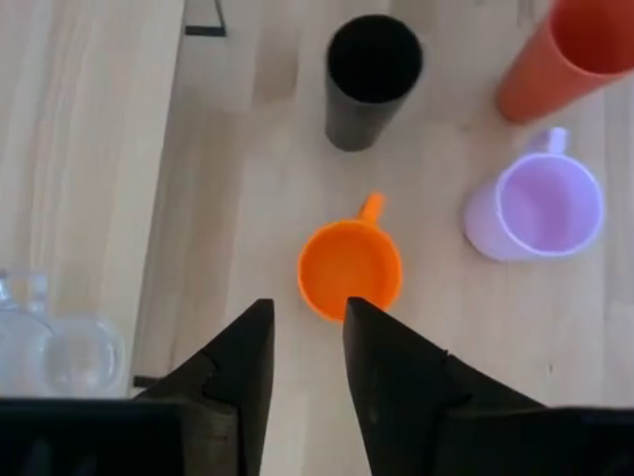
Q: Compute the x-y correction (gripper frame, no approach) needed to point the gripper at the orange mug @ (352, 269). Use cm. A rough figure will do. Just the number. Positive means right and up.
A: (7, -11)
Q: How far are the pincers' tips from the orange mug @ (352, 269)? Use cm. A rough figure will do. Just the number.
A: 31
